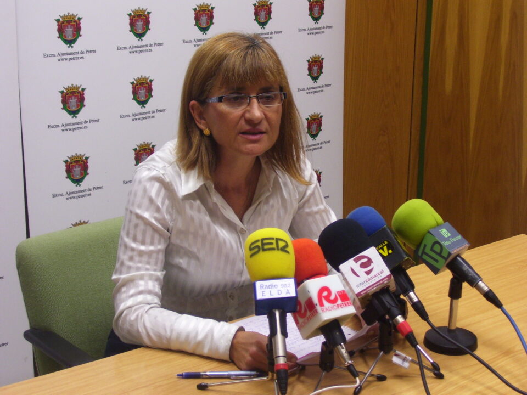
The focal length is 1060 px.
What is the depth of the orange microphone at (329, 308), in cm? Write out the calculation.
Edges: (316, 242), (323, 371)
Real size across the line of sight ≈ 21.4 cm
Size in the image = √((323 - 316)² + (371 - 242)²) = 129 px
Depth = focal length · real size / size in the image = 1060 · 21.4 / 129 = 175.8 cm
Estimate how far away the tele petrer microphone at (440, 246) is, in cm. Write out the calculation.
Edges: (398, 208), (502, 306)
Real size across the line of sight ≈ 25.2 cm
Size in the image = √((502 - 398)² + (306 - 208)²) = 143 px
Depth = focal length · real size / size in the image = 1060 · 25.2 / 143 = 186.8 cm
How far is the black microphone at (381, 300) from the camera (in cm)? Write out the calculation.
Edges: (334, 221), (414, 347)
Real size across the line of sight ≈ 24.6 cm
Size in the image = √((414 - 334)² + (347 - 221)²) = 149 px
Depth = focal length · real size / size in the image = 1060 · 24.6 / 149 = 175.0 cm
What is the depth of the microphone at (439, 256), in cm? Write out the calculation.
Edges: (399, 206), (501, 309)
Real size across the line of sight ≈ 25.4 cm
Size in the image = √((501 - 399)² + (309 - 206)²) = 145 px
Depth = focal length · real size / size in the image = 1060 · 25.4 / 145 = 185.7 cm
